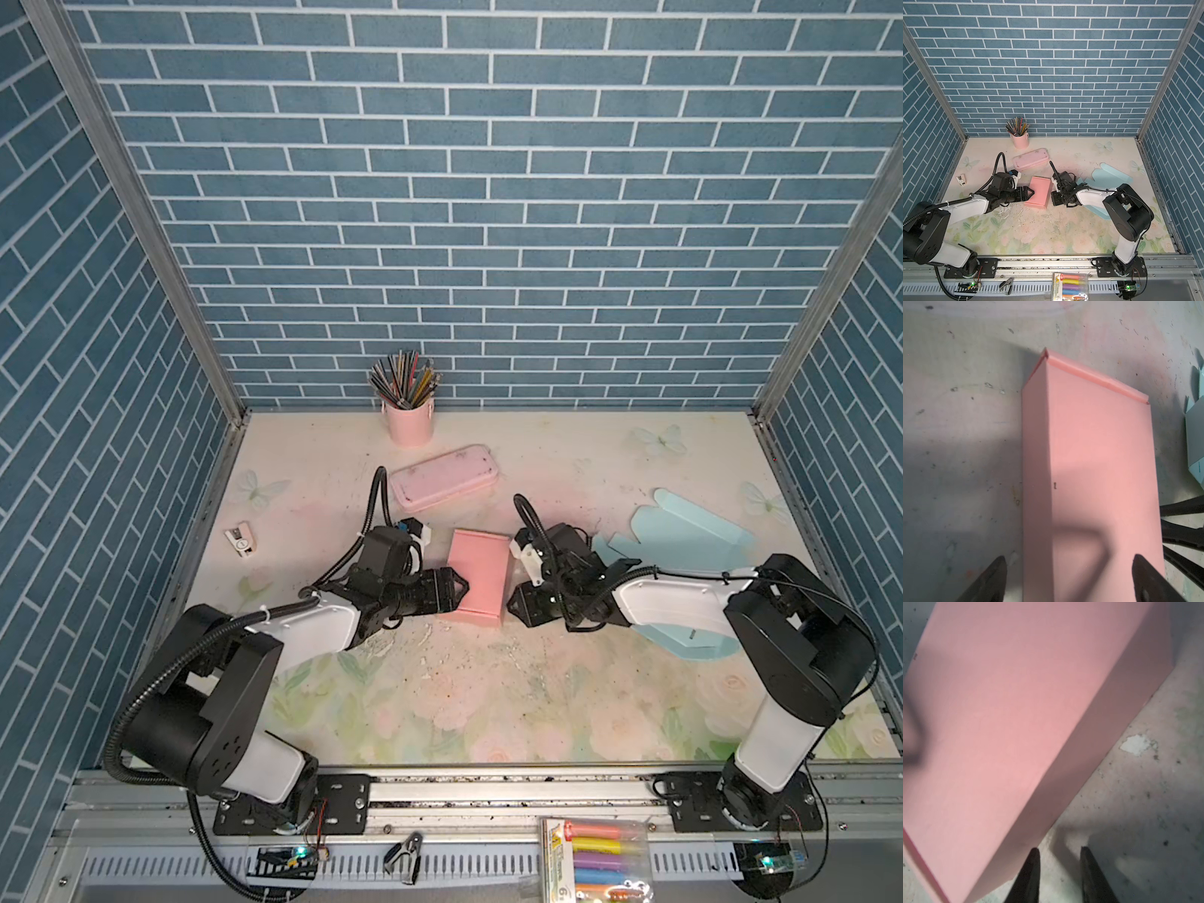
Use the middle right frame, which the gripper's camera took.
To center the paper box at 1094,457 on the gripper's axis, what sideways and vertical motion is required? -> right by 18mm, up by 43mm
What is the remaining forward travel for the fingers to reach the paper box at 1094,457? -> 38mm
